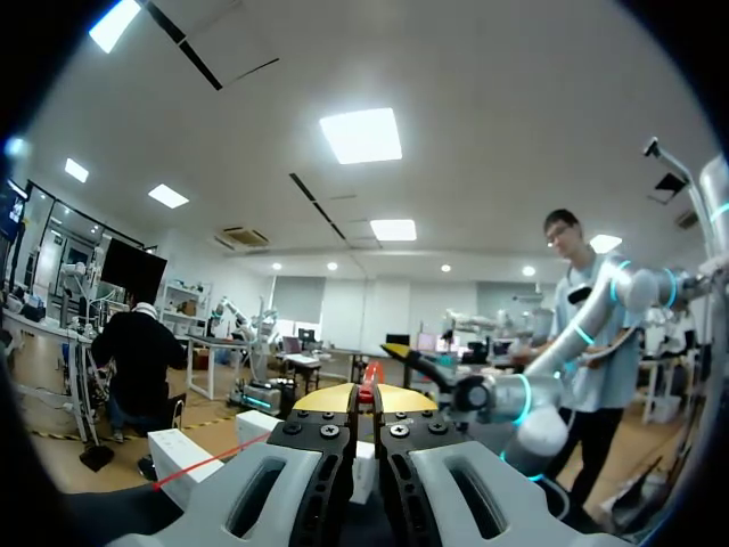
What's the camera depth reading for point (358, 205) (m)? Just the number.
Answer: 2.92
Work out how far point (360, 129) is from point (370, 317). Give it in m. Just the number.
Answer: 4.20
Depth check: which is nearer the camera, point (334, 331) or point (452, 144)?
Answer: point (452, 144)
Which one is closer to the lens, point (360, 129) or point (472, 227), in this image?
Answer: point (360, 129)
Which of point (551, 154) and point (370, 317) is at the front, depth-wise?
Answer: point (551, 154)
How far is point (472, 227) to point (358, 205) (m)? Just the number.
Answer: 1.64
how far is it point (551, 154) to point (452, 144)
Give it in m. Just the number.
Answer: 1.00
